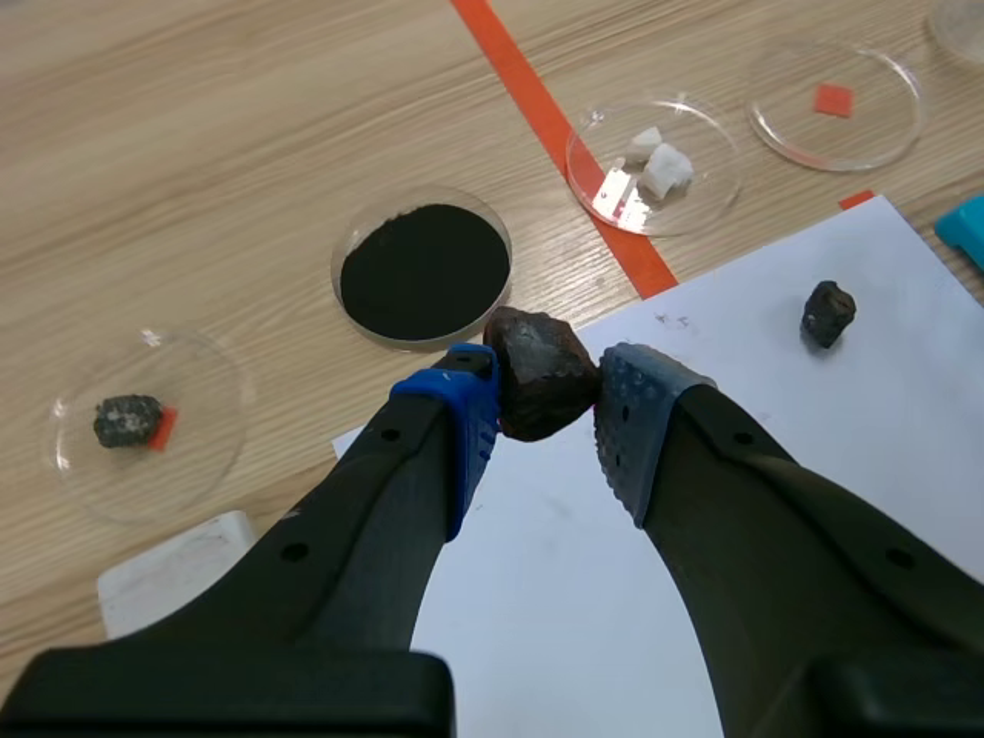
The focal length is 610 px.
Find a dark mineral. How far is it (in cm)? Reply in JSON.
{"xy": [538, 366], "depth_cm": 13.5}
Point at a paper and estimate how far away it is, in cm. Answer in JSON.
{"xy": [890, 415], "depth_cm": 26.0}
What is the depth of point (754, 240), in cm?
29.9
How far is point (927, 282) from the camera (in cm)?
28.4
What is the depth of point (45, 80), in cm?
37.3
